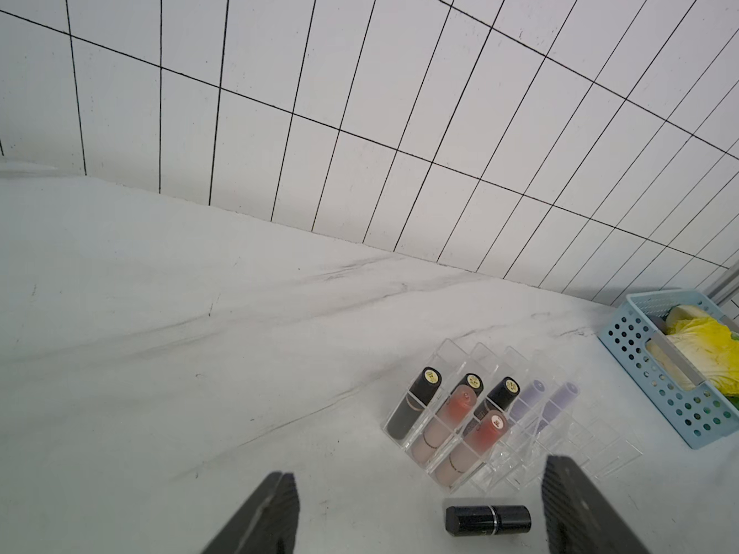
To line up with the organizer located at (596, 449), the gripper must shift right.
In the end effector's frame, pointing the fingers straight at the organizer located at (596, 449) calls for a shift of 231 millimetres right and 282 millimetres down.
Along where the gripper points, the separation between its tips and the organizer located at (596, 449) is 240 millimetres.
